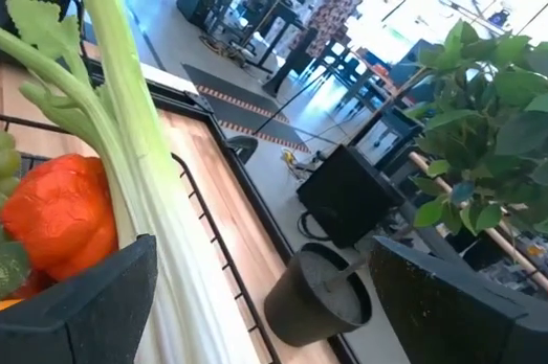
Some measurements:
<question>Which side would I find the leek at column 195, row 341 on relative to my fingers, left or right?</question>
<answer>left</answer>
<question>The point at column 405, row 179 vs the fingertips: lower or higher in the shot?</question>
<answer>higher</answer>
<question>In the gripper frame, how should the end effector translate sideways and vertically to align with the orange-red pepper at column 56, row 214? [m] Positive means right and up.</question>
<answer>-0.108, -0.020</answer>
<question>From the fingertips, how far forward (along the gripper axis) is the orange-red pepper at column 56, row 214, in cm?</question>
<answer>6.9</answer>
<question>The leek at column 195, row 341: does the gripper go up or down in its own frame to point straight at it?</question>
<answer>down</answer>
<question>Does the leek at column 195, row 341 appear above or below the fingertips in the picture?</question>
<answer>below</answer>
